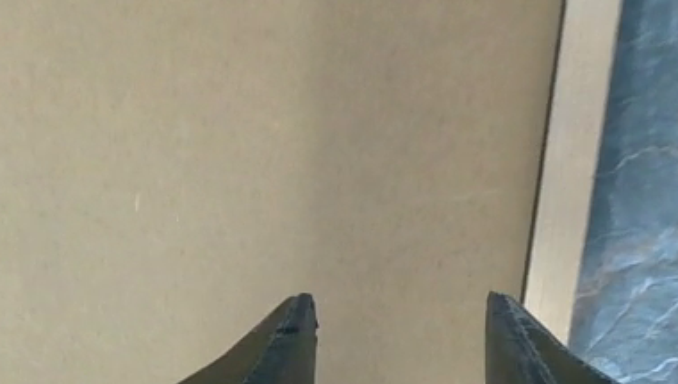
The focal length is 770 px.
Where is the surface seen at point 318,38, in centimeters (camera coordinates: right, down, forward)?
(-0.6, -4.7, 24.0)

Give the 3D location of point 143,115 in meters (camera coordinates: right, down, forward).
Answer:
(-0.062, -0.025, 0.256)

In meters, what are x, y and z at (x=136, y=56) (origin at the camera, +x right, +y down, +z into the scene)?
(-0.064, -0.043, 0.254)

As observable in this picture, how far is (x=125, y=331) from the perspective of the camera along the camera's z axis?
0.882ft

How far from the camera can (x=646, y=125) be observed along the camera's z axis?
23.1cm

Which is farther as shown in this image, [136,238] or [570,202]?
[136,238]

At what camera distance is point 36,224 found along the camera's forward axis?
27.0 centimetres

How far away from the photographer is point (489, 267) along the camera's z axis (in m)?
0.238

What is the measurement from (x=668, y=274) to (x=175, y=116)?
0.165 meters

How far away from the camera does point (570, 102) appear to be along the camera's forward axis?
8.72 inches

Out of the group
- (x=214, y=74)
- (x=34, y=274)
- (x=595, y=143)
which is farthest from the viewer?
(x=34, y=274)

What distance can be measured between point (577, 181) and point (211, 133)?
11.5 centimetres

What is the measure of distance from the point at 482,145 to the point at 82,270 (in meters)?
0.141

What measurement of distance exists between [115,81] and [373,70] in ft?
0.278

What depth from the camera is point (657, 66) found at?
228mm

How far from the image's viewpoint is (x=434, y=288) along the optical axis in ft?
0.797

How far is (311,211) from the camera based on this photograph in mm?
248

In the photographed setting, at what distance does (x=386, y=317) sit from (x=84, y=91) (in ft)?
0.401

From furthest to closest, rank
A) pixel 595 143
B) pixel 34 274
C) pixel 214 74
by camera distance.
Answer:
1. pixel 34 274
2. pixel 214 74
3. pixel 595 143

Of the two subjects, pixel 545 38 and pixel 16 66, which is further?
pixel 16 66

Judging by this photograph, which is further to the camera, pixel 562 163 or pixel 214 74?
pixel 214 74

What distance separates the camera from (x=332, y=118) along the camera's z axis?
9.55 inches

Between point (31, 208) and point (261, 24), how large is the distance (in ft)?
0.334
